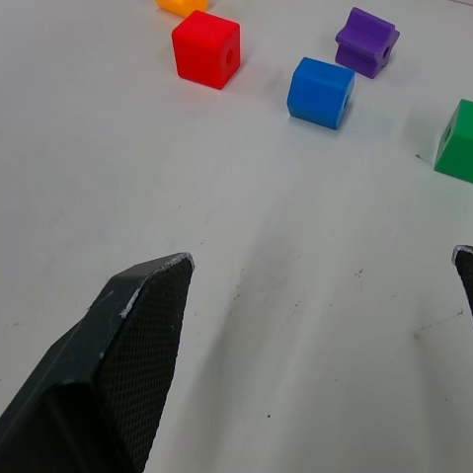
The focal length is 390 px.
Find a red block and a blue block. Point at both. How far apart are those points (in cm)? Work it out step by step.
Red block: pixel (206, 39), depth ≈ 21.0 cm
Blue block: pixel (321, 88), depth ≈ 20.1 cm
Offset across the image ≈ 6.9 cm
Depth offset = 21.0 − 20.1 = 0.9 cm
Distance = √(offset across the image² + depth offset²) = √(6.9² + 0.9²) = 7.0 cm
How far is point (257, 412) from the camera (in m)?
0.132
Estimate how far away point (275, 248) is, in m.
0.171
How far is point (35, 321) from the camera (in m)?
0.144
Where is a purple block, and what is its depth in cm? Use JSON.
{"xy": [367, 39], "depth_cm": 23.5}
